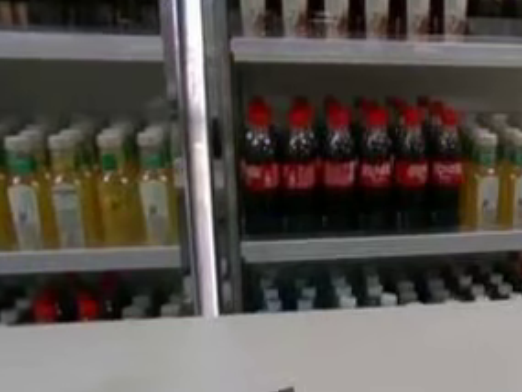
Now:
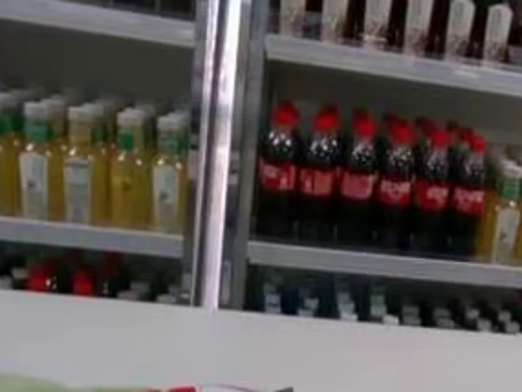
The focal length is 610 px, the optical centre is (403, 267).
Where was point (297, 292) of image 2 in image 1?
[294, 283]
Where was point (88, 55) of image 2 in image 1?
[54, 79]
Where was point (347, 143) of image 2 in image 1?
[323, 133]
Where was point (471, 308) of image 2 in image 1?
[464, 276]
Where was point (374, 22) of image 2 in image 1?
[334, 12]
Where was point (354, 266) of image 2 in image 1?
[346, 252]
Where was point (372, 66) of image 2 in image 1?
[339, 56]
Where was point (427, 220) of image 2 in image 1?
[411, 198]
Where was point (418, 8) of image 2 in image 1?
out of view
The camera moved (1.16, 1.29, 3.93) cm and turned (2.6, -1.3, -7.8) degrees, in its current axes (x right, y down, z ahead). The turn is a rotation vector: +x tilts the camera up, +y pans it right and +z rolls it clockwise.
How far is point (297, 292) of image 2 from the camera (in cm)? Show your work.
Same point in image 1: (294, 283)
Lens distortion: small
With the camera's turn undone = (294, 283) rotated by (-2.6, 1.3, 7.8) degrees = (305, 297)
Disparity in x = 305 − 297 = 8 px, too small to triangulate
Estimated depth ≈ 131.4 cm
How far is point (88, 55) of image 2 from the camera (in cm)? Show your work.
Same point in image 1: (54, 79)
Lens distortion: small
With the camera's turn undone = (54, 79) rotated by (-2.6, 1.3, 7.8) degrees = (103, 68)
Disparity in x = 103 − 88 = 15 px
Pixels from centre = 103 − 403 = -300 px
Depth = (focal length × move right − pixels from centre × move ahead) ÷ disparity = (610 × 1.16 − (-300) × 3.93) ÷ 15 = (707.6 − (-1179)) ÷ 15 = 1886.6 ÷ 15 = 125.8 cm
